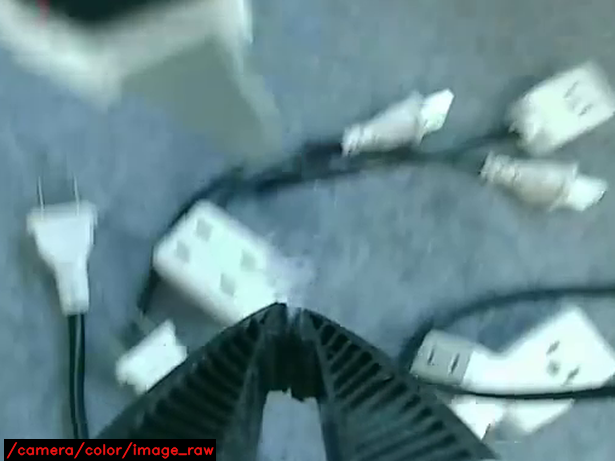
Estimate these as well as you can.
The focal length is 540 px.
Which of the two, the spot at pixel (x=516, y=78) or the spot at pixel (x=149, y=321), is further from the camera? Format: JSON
{"estimate": "spot at pixel (x=516, y=78)"}
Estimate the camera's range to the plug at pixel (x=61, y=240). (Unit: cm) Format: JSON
{"estimate_cm": 20.9}
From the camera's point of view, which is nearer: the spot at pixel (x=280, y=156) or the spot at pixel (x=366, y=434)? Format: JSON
{"estimate": "spot at pixel (x=366, y=434)"}
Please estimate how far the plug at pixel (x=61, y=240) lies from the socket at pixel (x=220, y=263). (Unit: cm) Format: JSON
{"estimate_cm": 6.0}
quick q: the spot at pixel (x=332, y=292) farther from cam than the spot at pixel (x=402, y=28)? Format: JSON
{"estimate": false}
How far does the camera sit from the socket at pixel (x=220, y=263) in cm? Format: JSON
{"estimate_cm": 20.5}
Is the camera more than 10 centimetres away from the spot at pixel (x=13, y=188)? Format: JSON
{"estimate": true}
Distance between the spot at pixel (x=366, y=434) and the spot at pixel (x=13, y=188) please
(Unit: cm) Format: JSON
{"estimate_cm": 19.1}
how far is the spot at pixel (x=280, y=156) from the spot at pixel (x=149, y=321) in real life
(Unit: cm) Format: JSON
{"estimate_cm": 8.8}
